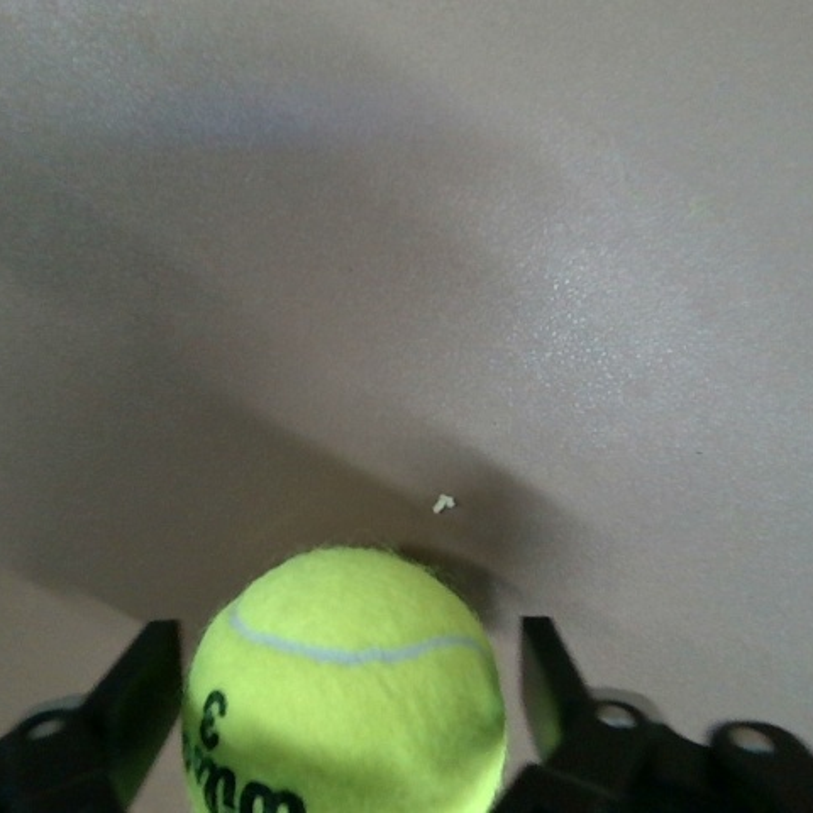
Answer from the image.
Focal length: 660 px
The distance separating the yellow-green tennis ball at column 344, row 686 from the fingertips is 60 millimeters.
